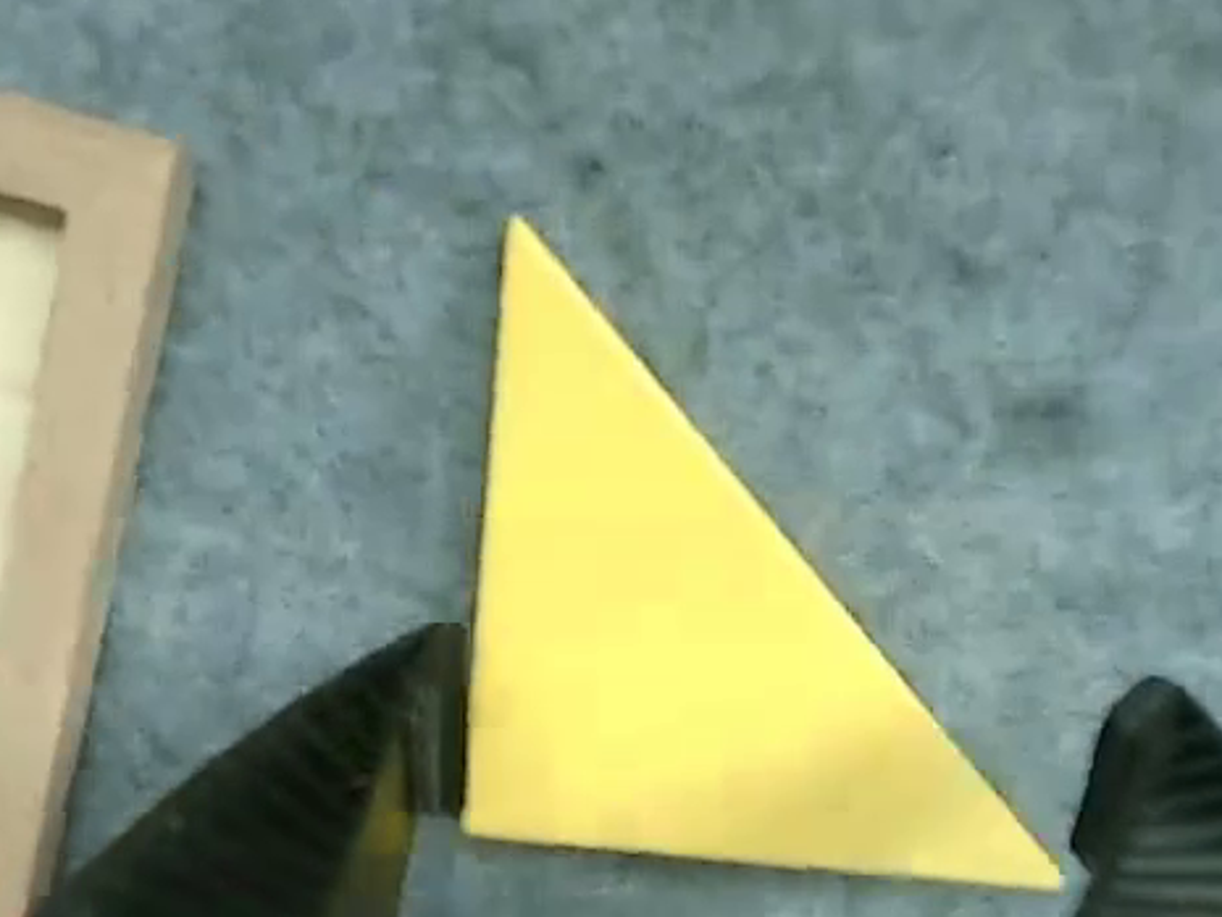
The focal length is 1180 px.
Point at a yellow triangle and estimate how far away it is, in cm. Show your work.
Position in the image: (658, 618)
Edge pixels: (463, 818), (792, 547)
Apparent size = sqrt((792 - 463)^2 + (818 - 547)^2) = 426 px
Physical size ≈ 4.8 cm
Depth = focal length * physical size / apparent size = 1180 * 4.8 / 426 = 13.3 cm
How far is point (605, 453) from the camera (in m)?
0.13
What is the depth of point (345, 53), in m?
0.13
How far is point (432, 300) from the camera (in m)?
0.13
